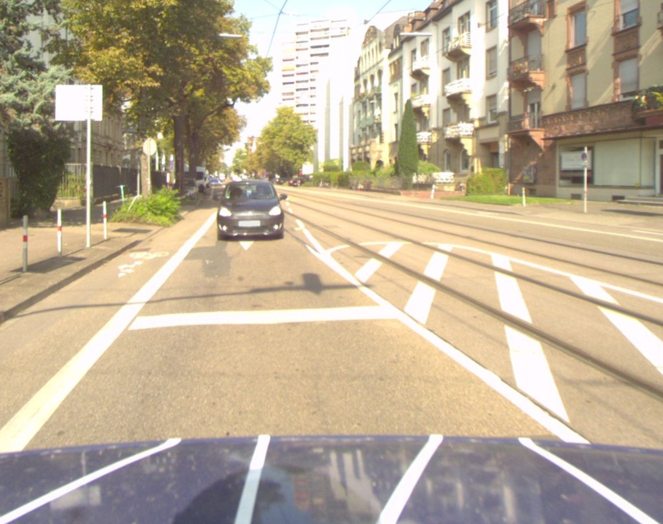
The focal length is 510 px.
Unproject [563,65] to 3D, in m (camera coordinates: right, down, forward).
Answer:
(13.21, -11.49, 30.10)

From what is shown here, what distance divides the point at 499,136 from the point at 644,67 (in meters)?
12.1

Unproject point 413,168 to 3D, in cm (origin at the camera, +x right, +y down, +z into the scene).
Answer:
(604, -741, 4010)

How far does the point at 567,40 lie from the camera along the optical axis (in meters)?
29.6

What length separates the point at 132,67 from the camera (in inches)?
598

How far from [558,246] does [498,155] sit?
29.6m

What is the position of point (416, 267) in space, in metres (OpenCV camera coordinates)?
(1.39, 0.05, 9.25)

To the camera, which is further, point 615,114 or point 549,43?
point 549,43

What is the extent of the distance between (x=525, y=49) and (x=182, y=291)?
1294 inches

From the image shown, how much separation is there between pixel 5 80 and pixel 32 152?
457 cm

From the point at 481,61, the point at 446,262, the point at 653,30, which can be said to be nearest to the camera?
the point at 446,262

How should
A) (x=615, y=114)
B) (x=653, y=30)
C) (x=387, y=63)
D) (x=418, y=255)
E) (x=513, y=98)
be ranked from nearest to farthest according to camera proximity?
(x=418, y=255) → (x=653, y=30) → (x=615, y=114) → (x=513, y=98) → (x=387, y=63)

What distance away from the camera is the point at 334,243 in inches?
473

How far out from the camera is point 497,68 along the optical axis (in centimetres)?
3682

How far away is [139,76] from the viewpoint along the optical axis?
1561cm

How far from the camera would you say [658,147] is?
25545 mm

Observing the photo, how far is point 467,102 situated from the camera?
39631 mm

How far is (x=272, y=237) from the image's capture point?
1326cm

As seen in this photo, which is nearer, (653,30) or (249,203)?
(249,203)

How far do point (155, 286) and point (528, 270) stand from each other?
6208mm

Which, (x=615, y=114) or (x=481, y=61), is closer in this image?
(x=615, y=114)

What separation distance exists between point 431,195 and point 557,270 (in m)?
26.7

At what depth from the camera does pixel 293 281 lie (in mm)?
8169
